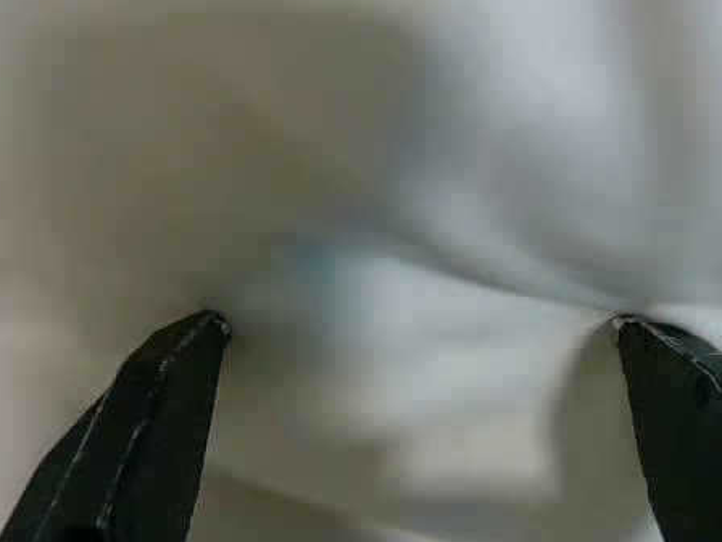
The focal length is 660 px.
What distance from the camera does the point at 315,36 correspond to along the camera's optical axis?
2.89 inches

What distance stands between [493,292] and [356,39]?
0.044 meters

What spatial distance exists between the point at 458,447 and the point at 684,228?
5.3 centimetres

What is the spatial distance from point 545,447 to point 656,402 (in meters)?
0.029

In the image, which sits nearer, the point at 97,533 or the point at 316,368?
the point at 97,533

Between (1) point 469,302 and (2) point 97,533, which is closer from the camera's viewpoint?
(2) point 97,533

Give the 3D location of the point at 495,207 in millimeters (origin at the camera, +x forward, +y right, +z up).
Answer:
(84, 17, 8)

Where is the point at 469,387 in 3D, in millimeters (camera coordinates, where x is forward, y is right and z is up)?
(109, 18, -19)

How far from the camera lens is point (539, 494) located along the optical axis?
0.118 meters

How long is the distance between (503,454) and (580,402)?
0.016 meters

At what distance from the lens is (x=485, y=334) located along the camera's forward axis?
103mm

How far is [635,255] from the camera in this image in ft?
0.295

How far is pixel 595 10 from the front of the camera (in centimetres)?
7.2

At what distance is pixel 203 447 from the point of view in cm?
9.6

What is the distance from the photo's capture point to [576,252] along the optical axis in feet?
0.294

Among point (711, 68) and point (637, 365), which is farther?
point (637, 365)

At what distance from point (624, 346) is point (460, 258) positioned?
1.19 inches

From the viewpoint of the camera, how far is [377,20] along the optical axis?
0.072 meters

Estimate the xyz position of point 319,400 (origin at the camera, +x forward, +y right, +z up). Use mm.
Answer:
(110, -7, -22)

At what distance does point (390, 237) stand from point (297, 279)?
0.017m

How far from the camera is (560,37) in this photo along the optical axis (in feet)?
0.239
